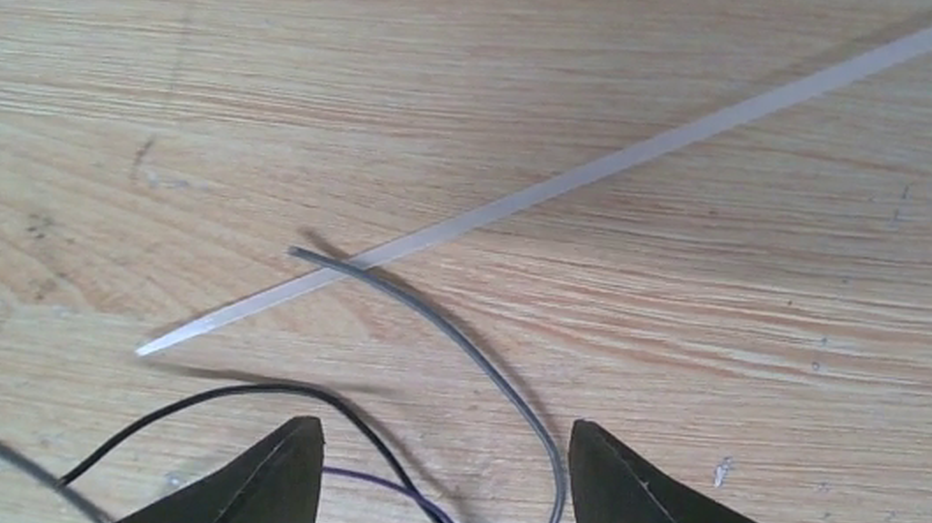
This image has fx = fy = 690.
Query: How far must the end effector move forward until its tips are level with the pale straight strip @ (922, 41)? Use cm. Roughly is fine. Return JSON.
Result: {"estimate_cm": 8}
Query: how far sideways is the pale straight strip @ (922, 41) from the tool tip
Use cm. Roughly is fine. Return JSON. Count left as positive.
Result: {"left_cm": -11}
